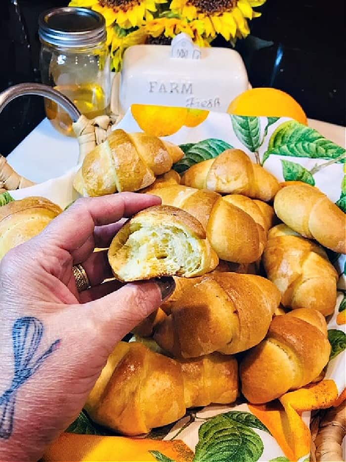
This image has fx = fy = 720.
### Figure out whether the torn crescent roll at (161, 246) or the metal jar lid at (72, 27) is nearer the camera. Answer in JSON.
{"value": "torn crescent roll"}

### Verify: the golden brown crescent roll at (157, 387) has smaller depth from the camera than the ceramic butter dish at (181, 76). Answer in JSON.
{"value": true}

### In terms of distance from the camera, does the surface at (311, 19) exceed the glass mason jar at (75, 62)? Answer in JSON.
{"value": true}

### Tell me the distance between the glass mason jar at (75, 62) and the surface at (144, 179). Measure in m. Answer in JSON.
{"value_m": 0.244}

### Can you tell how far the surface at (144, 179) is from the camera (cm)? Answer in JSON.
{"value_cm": 57.2}

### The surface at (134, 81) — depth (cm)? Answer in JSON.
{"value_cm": 76.4}

